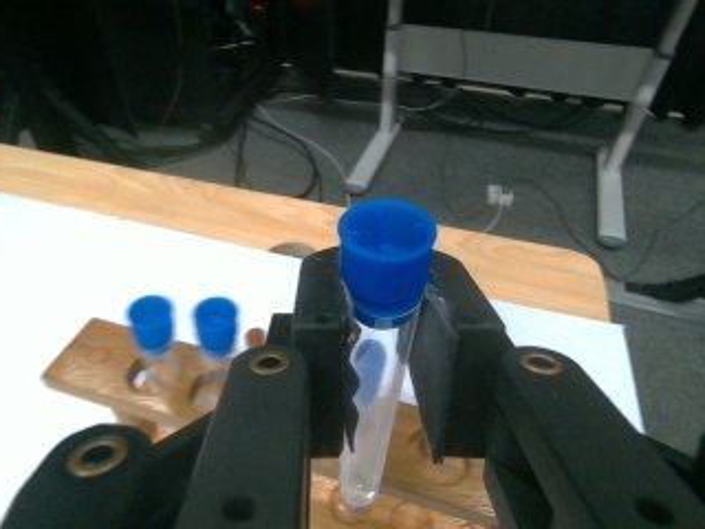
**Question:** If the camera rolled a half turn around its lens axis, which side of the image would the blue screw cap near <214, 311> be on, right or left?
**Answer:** Right.

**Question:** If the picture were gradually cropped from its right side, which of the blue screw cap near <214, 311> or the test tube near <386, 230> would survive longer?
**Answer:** The blue screw cap.

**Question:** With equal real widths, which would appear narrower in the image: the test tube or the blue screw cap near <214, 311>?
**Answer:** The blue screw cap.

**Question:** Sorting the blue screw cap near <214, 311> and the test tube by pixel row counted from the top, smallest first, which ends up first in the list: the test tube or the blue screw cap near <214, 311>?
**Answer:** The test tube.

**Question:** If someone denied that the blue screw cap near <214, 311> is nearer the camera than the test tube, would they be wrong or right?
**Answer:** Right.

